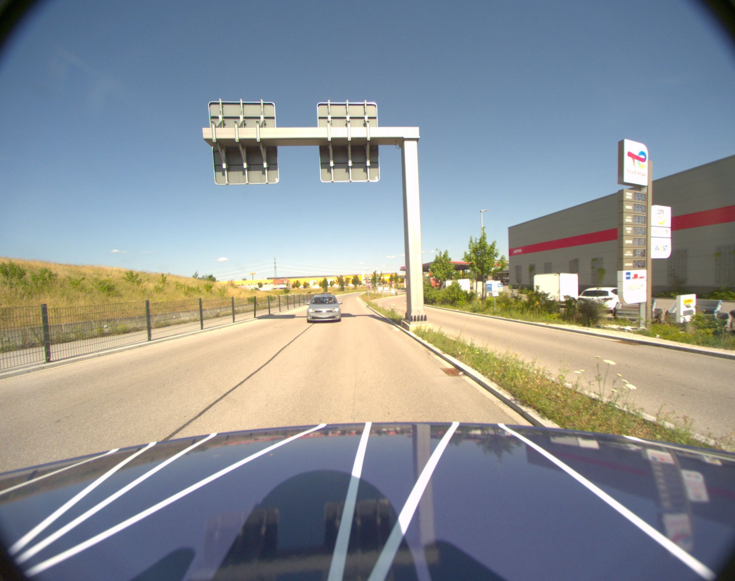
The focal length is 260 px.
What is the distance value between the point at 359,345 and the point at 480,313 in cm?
971

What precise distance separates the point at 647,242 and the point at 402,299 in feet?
93.6

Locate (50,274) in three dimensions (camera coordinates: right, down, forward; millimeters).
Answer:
(-21363, -1253, 17342)

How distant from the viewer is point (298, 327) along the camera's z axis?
41.6ft

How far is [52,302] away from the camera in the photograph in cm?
1289

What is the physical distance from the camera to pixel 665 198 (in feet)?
63.2

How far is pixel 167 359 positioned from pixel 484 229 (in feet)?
59.7

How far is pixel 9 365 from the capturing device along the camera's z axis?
6.87m

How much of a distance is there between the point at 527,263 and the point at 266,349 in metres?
35.2

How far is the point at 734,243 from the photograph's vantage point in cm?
1605

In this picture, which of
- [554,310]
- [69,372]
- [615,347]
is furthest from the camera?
[554,310]

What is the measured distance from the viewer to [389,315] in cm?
1697

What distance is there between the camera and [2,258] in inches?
805

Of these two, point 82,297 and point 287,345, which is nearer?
point 287,345

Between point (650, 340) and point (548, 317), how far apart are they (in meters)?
3.98

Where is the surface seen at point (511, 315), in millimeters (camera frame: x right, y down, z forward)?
(6958, 1067, 12587)

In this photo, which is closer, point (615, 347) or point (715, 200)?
point (615, 347)

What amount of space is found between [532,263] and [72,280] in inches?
1704

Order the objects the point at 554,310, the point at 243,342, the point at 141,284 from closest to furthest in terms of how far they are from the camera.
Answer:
the point at 243,342
the point at 554,310
the point at 141,284

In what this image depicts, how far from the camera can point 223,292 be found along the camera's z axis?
31717 millimetres

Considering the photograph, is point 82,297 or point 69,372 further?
point 82,297

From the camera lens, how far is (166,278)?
27.9 metres

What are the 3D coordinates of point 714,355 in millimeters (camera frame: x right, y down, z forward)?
(7740, 1380, 5777)
